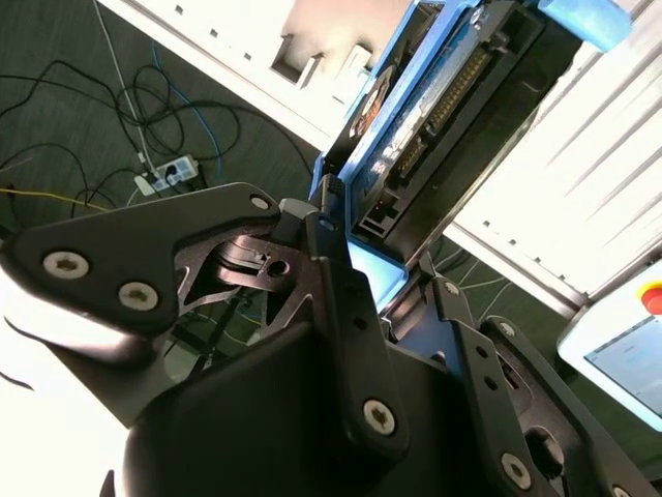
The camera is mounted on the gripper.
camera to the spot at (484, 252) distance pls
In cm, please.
It's roughly 48.3 cm from the lens.
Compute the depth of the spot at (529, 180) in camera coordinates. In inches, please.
17.2 in, roughly.
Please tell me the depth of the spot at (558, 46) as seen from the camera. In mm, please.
Roughly 107 mm.
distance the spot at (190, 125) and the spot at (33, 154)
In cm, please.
Best guess: 56.5 cm.
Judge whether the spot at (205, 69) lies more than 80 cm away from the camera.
No.
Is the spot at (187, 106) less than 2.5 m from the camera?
Yes.
